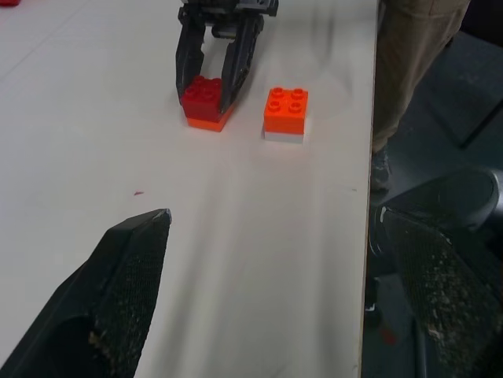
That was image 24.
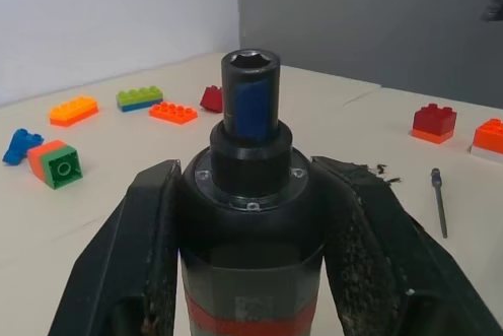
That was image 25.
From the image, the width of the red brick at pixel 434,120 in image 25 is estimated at 4.1 centimetres.
